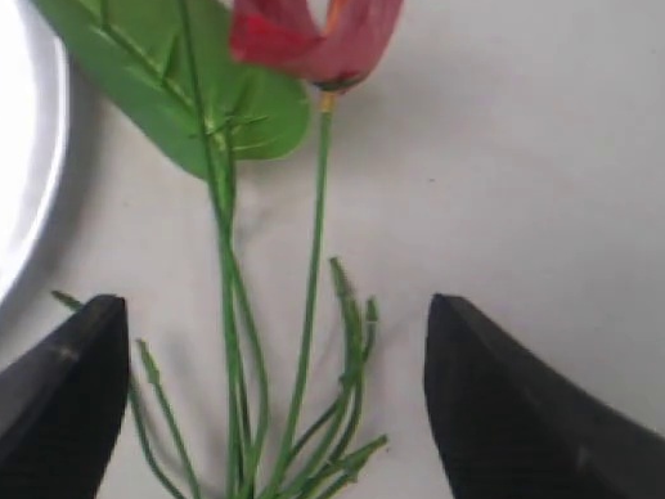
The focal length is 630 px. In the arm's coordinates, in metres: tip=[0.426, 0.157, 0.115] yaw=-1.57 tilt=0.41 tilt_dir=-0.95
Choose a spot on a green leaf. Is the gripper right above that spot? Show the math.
Green leaf: pixel (109, 5)
Spot straight below the gripper: (159, 210)
Gap right in the image: about -0.022 m
Gap up in the image: about 0.071 m
Image right, in the arm's axes = (cos(yaw), sin(yaw)) = (cos(-1.57), sin(-1.57)) = (0.001, -1.000)
Image up, in the arm's axes = (-sin(yaw), cos(yaw)) = (1.000, 0.001)
Move = gap right * image right + gap up * image up = -0.022 * (0.001, -1.000) + 0.071 * (1.000, 0.001) = (0.071, 0.022) m
New position = tip + move = (0.426, 0.157) + (0.071, 0.022) = (0.497, 0.179) m
Length of the move = sqrt(0.071^2 + 0.022^2) = 0.074 m
Lined up (within 0.02 m)? 0.074 >= 0.02, so no
